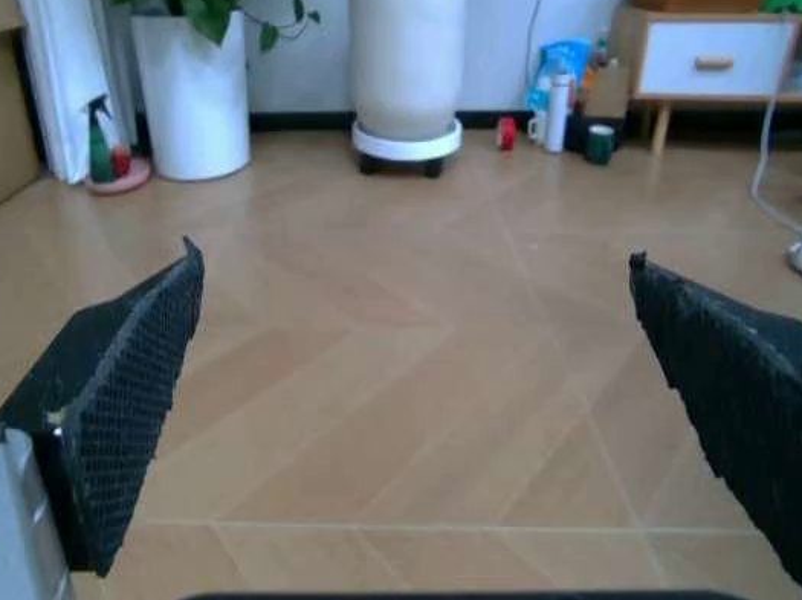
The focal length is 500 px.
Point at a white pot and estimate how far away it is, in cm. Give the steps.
Position in the image: (194, 81)
Edge pixels: (144, 99), (246, 94)
Span in the image = sqrt((246 - 144)^2 + (99 - 94)^2) = 102 px
Physical span: about 33.8 cm
Distance = focal length * physical span / span in the image = 500 * 33.8 / 102 = 165.7 cm
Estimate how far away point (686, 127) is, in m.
2.092
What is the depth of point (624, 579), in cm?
62.9
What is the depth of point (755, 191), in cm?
155.4
